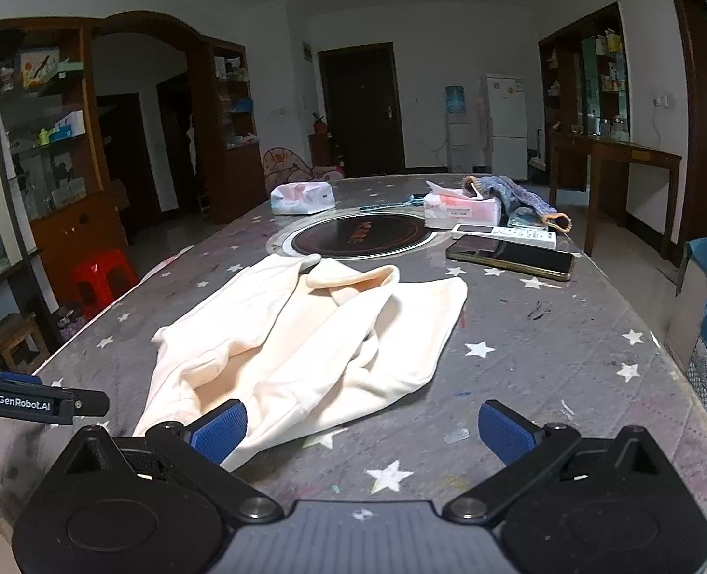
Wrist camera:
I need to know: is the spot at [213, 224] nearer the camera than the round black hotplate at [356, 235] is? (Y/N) N.
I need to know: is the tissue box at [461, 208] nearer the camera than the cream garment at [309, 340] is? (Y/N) N.
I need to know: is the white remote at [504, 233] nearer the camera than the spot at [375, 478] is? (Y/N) N.
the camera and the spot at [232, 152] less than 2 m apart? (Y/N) N.
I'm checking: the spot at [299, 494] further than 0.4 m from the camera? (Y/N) N.
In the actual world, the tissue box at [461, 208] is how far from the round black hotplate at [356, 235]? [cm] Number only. 18
